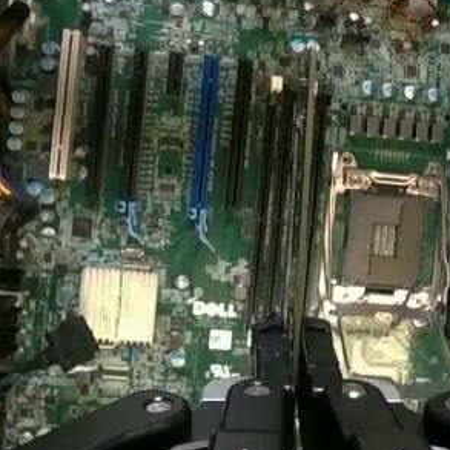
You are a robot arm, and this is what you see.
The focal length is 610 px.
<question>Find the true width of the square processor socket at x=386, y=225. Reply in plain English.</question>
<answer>It's about 49 mm across.</answer>
